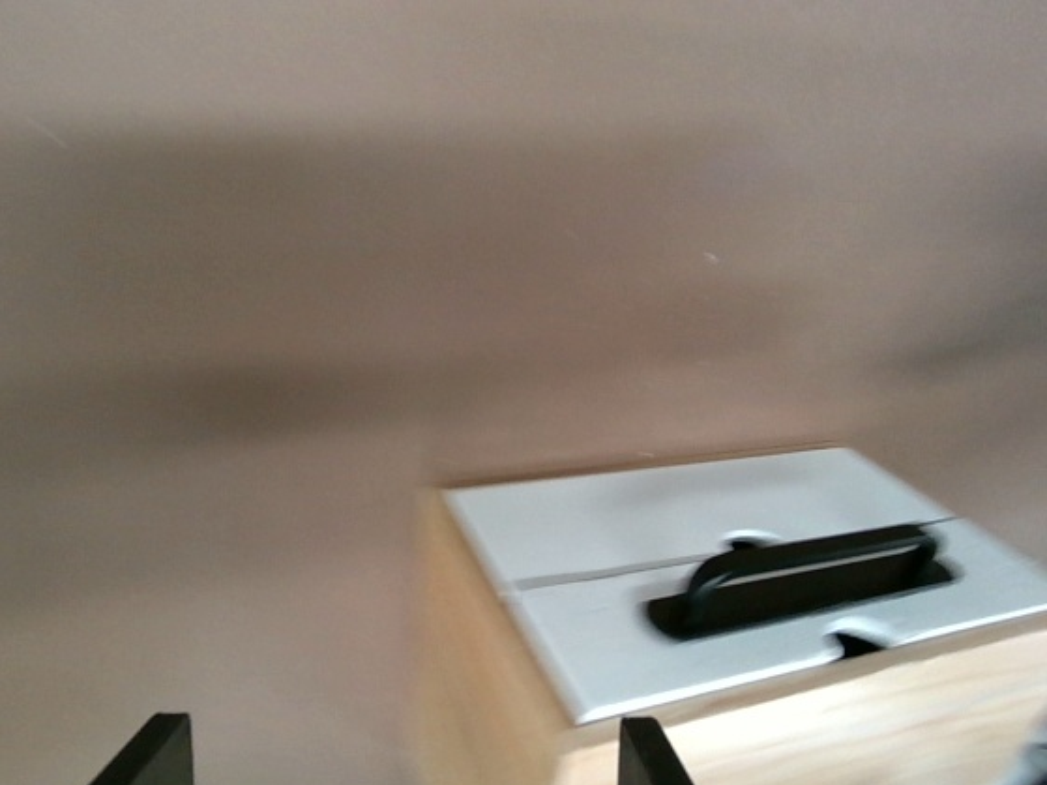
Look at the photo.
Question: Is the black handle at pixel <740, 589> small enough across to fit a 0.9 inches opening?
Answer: no

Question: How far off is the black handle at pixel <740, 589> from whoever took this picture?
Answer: It's roughly 367 millimeters from the lens.

